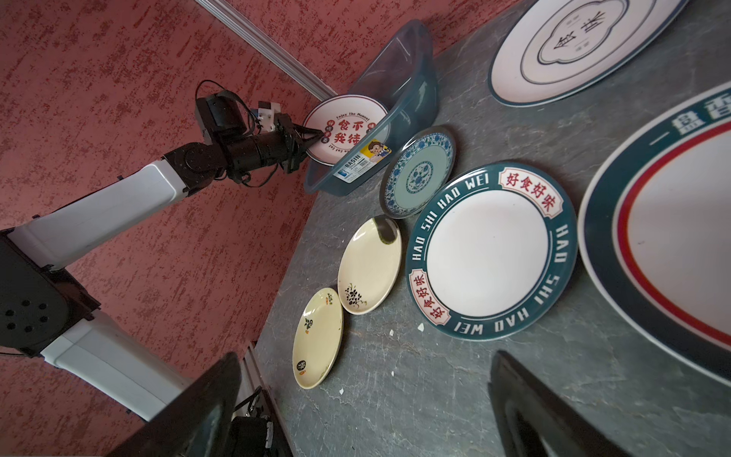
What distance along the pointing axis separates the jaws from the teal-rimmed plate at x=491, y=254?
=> 0.16 meters.
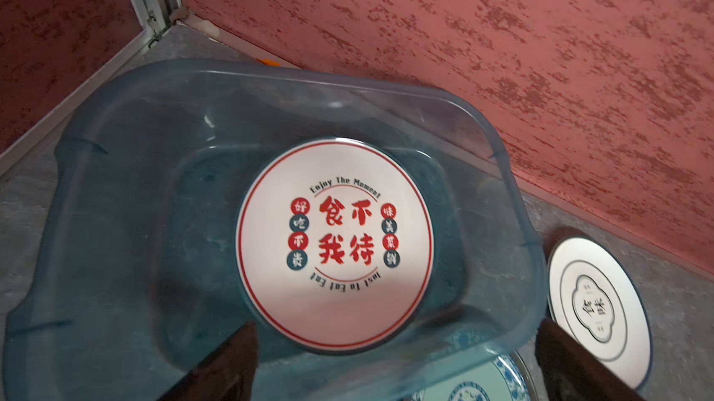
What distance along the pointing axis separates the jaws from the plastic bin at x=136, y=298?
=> 0.10 meters.
